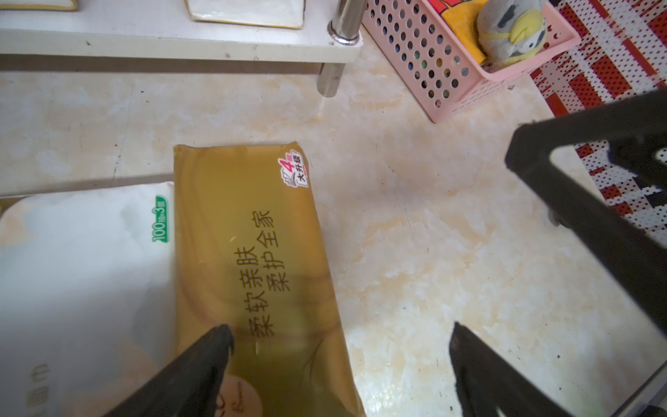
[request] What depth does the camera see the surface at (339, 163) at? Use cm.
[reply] 24.9 cm.
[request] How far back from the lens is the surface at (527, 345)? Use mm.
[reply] 238 mm.
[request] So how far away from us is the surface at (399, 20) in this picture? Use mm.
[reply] 287 mm.
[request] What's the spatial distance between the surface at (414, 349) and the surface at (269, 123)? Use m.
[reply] 0.243 m.
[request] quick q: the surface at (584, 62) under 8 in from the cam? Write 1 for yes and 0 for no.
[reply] 0
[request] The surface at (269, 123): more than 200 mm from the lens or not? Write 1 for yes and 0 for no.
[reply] 1
